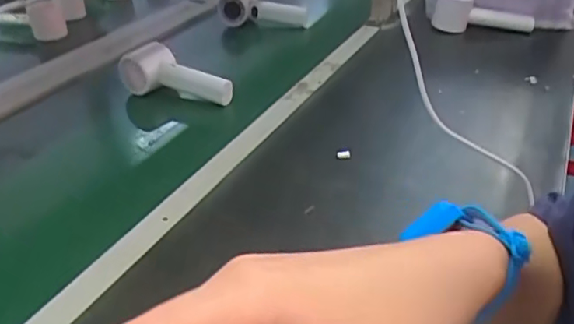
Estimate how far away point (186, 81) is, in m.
0.712
